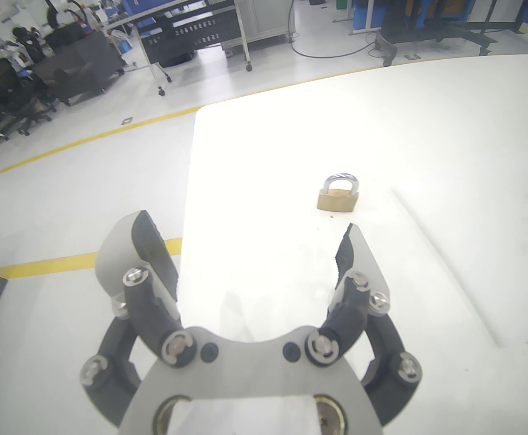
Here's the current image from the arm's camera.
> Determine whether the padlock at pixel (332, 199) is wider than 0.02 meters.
Yes.
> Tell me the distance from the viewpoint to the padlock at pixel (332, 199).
About 24 centimeters.
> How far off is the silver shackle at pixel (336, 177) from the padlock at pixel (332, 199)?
About 4 centimeters.
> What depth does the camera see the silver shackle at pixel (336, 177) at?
About 21 centimeters.
